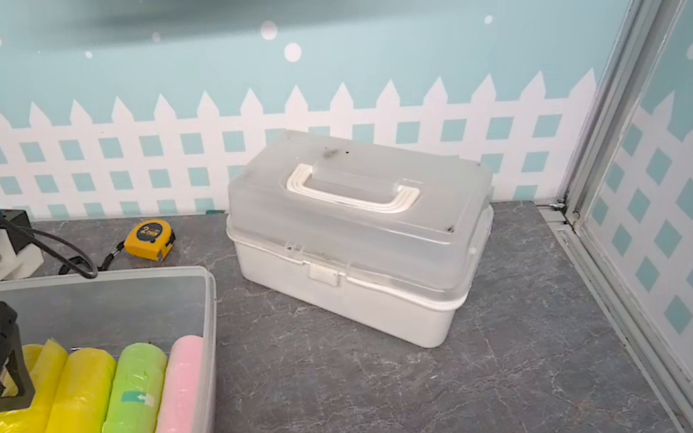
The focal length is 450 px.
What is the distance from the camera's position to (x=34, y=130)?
1.977 feet

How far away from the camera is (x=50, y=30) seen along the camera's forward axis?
0.544 meters

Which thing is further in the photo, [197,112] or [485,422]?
[197,112]

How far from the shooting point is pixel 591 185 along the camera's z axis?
0.704 meters

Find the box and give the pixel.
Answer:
[201, 304]

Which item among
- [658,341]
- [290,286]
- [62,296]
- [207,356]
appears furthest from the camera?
[658,341]

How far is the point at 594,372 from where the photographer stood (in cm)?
47.2

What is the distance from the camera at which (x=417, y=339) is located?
18.67 inches

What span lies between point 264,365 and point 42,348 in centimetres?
22.3

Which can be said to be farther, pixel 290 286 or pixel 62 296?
pixel 290 286

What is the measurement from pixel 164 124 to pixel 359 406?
449 millimetres

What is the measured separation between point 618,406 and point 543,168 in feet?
1.181

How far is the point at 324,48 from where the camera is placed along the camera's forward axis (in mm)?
599

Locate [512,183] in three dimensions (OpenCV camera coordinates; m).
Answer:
(0.241, -0.039, 0.733)

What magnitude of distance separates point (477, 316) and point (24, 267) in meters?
0.455

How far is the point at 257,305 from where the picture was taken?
20.38 inches

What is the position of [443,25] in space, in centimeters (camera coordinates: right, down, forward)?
(11.0, -21.1, 60.4)

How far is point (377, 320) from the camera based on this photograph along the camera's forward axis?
480mm
